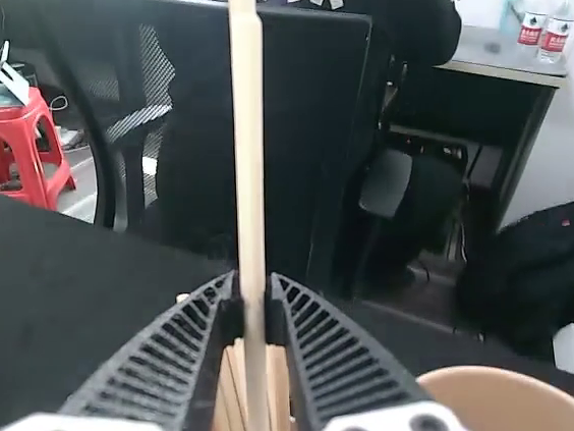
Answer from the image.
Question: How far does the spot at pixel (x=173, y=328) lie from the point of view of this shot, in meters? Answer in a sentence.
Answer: I'd estimate 0.104 metres.

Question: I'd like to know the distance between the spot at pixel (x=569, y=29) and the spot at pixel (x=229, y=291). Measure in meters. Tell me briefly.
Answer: 1.450 metres

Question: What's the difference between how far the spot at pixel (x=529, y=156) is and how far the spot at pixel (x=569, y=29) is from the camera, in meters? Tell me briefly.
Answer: Just about 0.209 metres.

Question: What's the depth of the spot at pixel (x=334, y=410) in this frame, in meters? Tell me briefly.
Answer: Depth: 0.085 metres.

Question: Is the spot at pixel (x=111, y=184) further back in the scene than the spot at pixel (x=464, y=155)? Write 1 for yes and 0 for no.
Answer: 0

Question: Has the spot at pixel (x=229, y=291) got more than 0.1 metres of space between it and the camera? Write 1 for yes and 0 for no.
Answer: 1

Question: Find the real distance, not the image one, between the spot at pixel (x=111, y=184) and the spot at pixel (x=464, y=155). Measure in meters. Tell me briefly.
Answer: Just about 1.214 metres.

